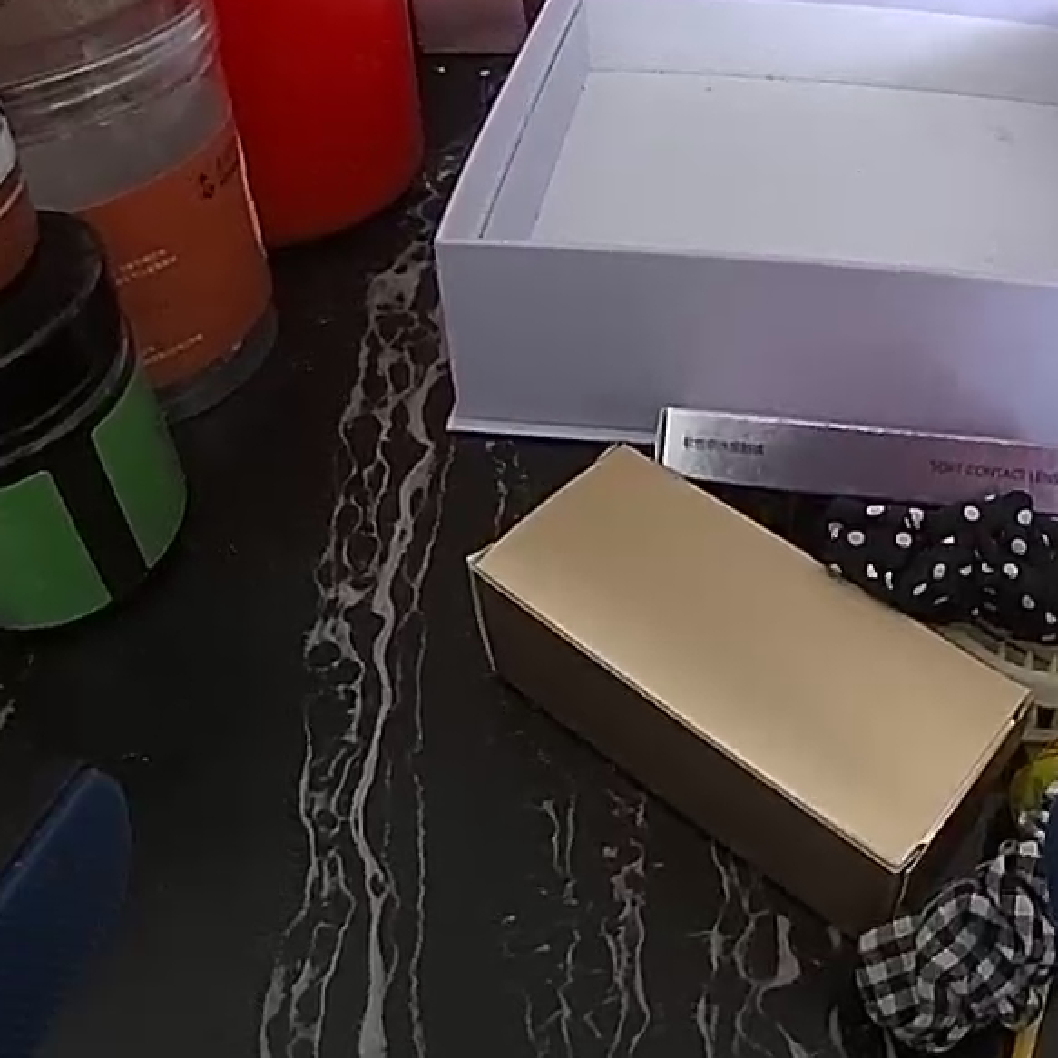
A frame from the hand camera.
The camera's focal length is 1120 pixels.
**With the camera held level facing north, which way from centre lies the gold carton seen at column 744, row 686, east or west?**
east

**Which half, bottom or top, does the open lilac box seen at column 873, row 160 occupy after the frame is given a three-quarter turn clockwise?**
top

